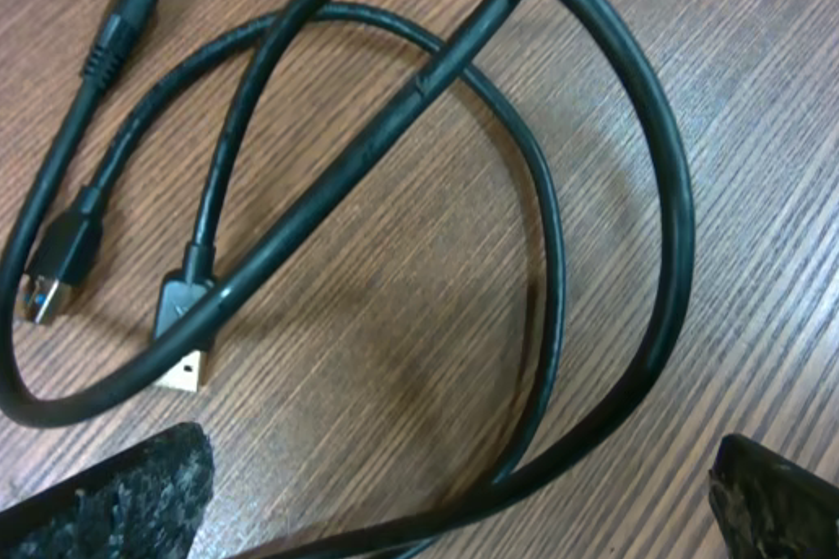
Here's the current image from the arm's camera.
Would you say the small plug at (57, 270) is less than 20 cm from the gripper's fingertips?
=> yes
